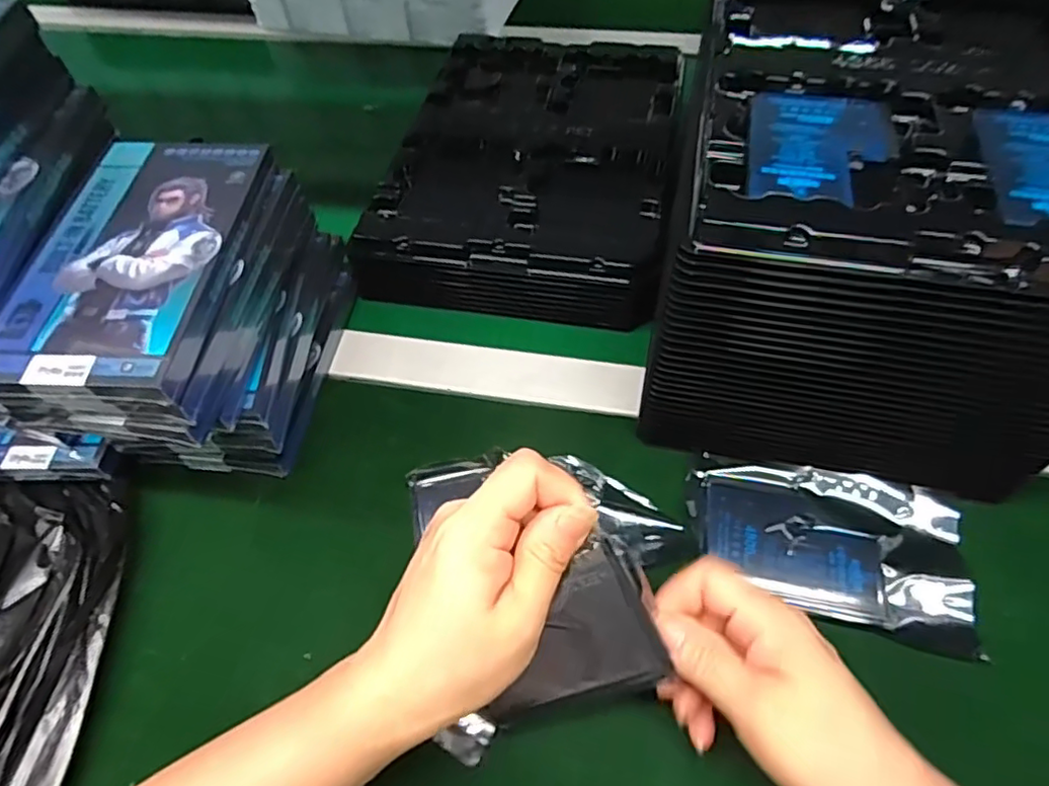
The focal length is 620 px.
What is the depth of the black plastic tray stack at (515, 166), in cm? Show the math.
Edges: (348, 241), (665, 241)
True span ≈ 25.8 cm
Span in pixels = 665 − 348 = 317 px
Distance from the camera = focal length × true span / span in pixels = 620 × 25.8 / 317 = 50.5 cm
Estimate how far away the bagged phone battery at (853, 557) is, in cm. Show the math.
Edges: (688, 512), (975, 584)
True span ≈ 16.0 cm
Span in pixels = √((975 − 688)² + (584 − 512)²) = 296 px
Distance from the camera = focal length × true span / span in pixels = 620 × 16.0 / 296 = 33.5 cm
